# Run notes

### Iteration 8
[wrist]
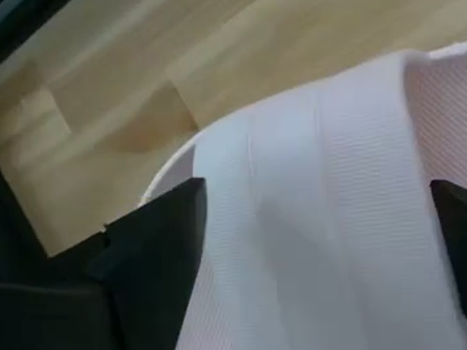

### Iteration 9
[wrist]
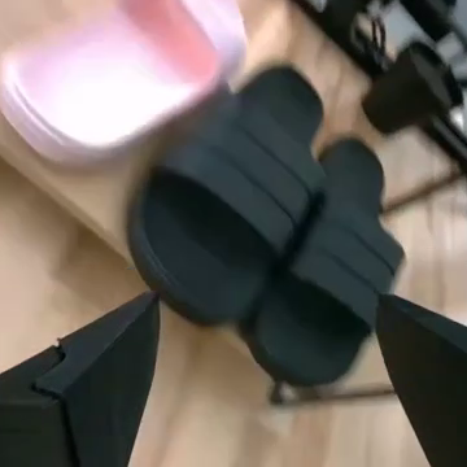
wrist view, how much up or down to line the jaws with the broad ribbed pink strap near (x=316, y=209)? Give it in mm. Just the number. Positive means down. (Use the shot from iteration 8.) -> 4
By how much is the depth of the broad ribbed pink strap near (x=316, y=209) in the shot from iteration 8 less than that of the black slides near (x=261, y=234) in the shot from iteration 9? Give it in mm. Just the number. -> 147
